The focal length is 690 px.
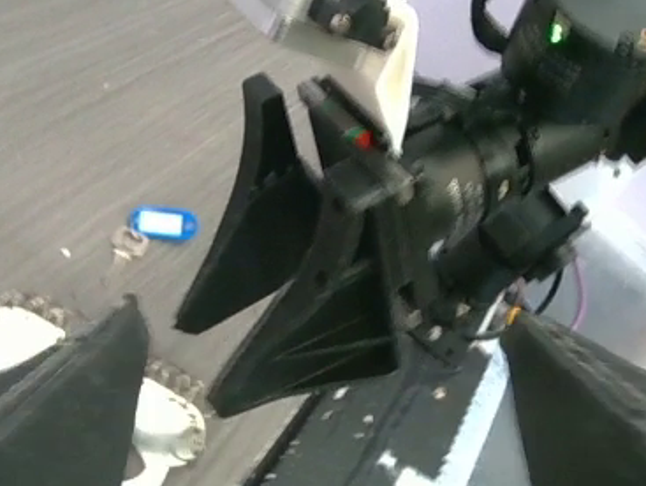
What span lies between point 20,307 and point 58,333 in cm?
2.9

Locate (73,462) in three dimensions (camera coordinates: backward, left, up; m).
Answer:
(-0.108, 0.039, -0.034)

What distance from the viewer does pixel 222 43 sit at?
68.6cm

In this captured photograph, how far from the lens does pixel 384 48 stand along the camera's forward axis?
0.220 meters

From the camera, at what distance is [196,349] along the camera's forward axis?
47.6cm

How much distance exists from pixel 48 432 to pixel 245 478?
36.4 centimetres

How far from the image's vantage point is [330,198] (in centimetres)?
23.3

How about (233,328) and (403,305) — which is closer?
(403,305)

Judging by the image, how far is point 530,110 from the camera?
0.861 ft

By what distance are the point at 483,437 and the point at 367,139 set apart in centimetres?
38.5

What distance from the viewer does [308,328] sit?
0.268 metres

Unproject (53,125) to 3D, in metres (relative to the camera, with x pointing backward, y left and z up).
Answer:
(-0.525, 0.202, 0.088)

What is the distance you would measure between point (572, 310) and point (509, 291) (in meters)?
0.091

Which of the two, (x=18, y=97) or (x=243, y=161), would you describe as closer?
(x=243, y=161)

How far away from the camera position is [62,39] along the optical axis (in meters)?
0.580

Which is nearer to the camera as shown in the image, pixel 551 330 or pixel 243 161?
pixel 551 330

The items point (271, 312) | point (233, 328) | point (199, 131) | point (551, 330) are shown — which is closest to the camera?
point (551, 330)

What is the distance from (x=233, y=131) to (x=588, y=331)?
1.364 ft

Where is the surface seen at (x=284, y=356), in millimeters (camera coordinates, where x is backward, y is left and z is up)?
(-273, 15, -45)

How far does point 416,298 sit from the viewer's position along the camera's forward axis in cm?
28.0

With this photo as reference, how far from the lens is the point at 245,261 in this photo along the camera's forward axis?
30.8 centimetres

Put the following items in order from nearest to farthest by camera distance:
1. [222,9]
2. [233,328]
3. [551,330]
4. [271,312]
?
[551,330]
[271,312]
[233,328]
[222,9]

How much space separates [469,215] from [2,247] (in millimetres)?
317
